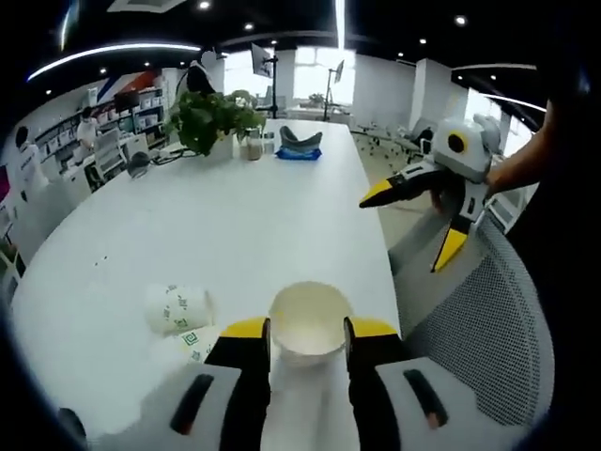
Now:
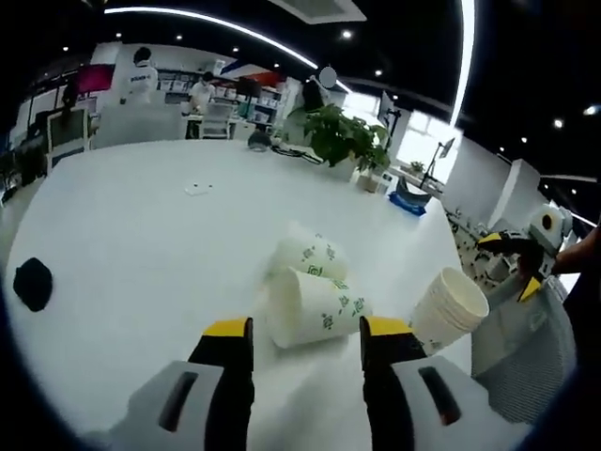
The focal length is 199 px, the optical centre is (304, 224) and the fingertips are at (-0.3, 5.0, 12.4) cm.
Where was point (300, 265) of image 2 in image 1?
[168, 324]
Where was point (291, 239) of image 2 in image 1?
[152, 304]
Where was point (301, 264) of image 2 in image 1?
[168, 323]
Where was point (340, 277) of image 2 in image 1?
[200, 323]
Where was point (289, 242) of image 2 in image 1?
[151, 308]
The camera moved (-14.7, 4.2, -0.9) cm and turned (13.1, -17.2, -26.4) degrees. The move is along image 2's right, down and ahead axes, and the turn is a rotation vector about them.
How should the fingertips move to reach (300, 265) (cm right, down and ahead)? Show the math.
Same point in image 1: (168, 324)
Lens distortion: too large to triangulate
Depth by eye: about 20.8 cm
Right of the camera = (x - centre x) * depth / focal length = (300 - 304) * 20.8 / 199 = -0.4 cm
Down from the camera = (y - centre y) * depth / focal length = (265 - 224) * 20.8 / 199 = 4.3 cm
From the fingertips = (right, down, depth) - fingertips = (-0.4, 4.3, 20.8) - (-0.3, 5.0, 12.4) = (-0.1, -0.7, 8.4) cm
Between the fingers? no
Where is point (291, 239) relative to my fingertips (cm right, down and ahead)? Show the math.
Same point in image 1: (152, 304)
Lens distortion: too large to triangulate
Depth by eye: about 21.1 cm
Right of the camera = (x - centre x) * depth / focal length = (291 - 304) * 21.1 / 199 = -1.4 cm
Down from the camera = (y - centre y) * depth / focal length = (239 - 224) * 21.1 / 199 = 1.6 cm
From the fingertips = (right, down, depth) - fingertips = (-1.4, 1.6, 21.1) - (-0.3, 5.0, 12.4) = (-1.1, -3.4, 8.7) cm
Between the fingers? no
